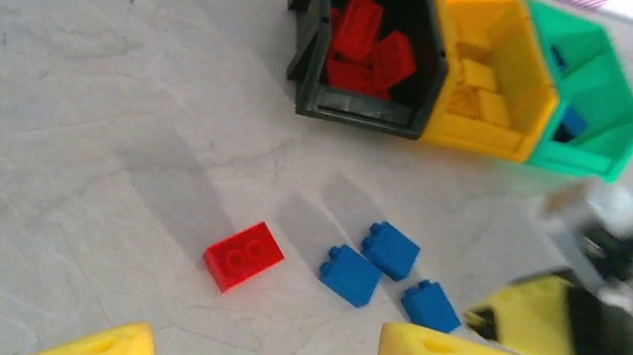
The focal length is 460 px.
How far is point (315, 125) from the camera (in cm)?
41.8
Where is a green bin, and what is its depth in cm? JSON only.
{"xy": [585, 162], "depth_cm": 46.2}
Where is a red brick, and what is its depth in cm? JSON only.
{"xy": [244, 256], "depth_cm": 31.7}
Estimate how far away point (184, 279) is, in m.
0.320
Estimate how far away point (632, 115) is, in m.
0.466
